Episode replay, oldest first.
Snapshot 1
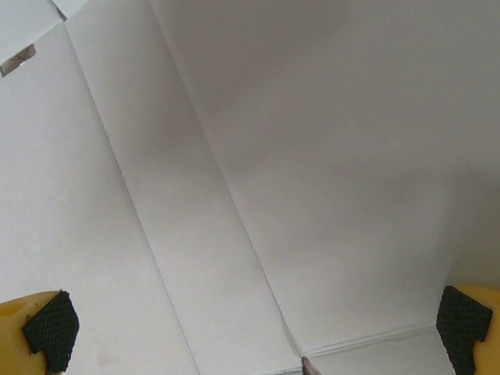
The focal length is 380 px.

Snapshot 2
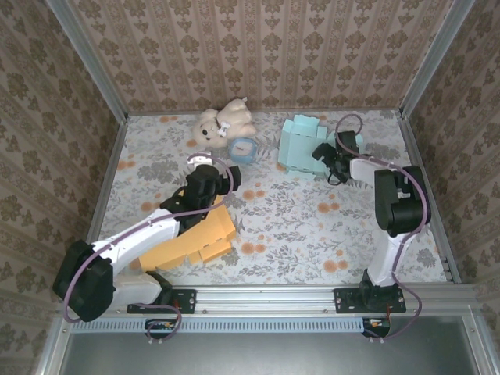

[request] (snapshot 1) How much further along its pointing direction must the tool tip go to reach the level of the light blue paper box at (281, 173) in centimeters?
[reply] Roughly 3.5 cm.
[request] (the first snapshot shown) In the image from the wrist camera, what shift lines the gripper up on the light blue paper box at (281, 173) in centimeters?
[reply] Go 0.7 cm to the right and 1.9 cm up.
